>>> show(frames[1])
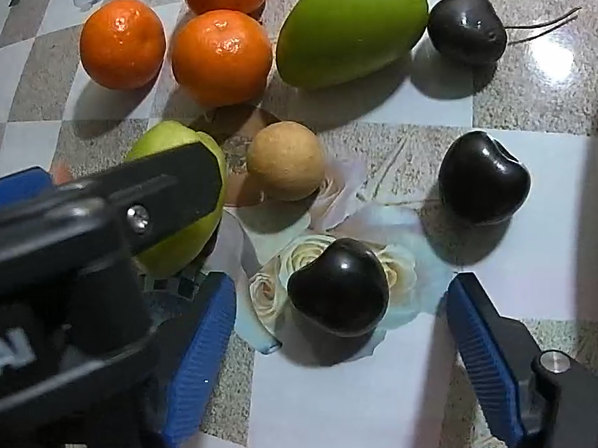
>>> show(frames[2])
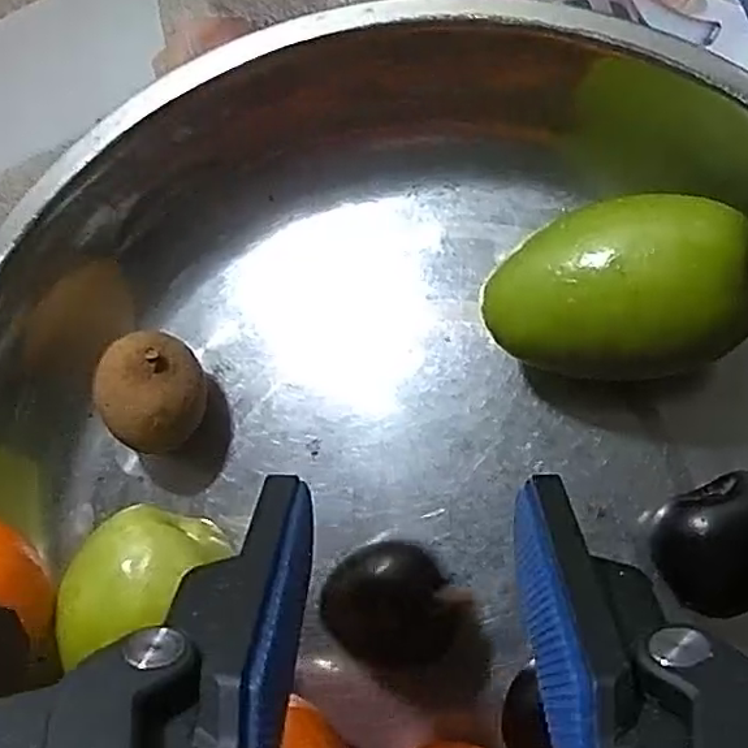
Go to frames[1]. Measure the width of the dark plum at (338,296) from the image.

Something like 1.1 inches.

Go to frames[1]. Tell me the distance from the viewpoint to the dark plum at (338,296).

It's about 4.5 inches away.

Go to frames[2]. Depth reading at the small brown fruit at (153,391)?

About 6.4 inches from the camera.

